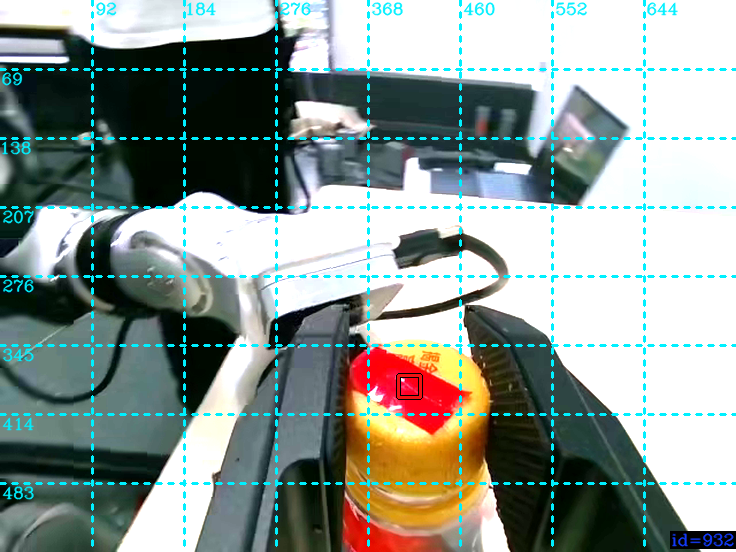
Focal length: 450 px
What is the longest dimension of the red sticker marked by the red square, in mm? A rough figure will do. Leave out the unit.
21
